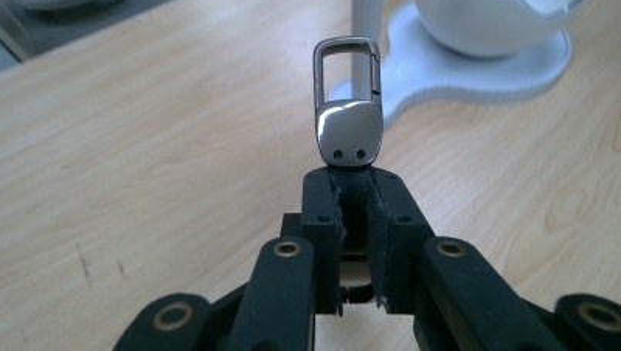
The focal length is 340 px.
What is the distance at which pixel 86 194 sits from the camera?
267mm

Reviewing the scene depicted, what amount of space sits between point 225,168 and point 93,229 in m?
0.105

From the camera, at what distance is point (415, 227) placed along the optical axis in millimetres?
76

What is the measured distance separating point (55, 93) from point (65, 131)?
62 mm

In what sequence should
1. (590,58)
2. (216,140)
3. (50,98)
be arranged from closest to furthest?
1. (216,140)
2. (590,58)
3. (50,98)

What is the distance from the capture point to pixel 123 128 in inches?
12.01

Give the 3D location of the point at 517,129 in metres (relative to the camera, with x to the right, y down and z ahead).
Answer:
(0.171, -0.038, 0.273)

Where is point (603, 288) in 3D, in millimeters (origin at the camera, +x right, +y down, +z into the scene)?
(178, 68, 200)

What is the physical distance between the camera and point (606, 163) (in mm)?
249

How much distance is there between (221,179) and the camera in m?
0.266

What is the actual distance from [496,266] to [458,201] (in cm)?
5.0

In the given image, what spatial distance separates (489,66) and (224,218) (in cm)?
26.2

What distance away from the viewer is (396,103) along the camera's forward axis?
0.920 feet

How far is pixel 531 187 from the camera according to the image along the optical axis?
0.242 metres

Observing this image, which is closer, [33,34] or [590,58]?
[590,58]

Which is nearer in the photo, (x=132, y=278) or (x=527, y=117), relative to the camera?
(x=132, y=278)

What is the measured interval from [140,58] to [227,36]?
0.313 feet

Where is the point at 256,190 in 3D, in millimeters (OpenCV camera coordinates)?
(-41, 11, 258)

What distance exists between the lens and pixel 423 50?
1.033ft

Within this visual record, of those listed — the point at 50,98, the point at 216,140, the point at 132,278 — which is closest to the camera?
the point at 132,278

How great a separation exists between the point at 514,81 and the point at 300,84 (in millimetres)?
188

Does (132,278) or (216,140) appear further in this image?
(216,140)

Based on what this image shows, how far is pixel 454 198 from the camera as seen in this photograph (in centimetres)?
24.2
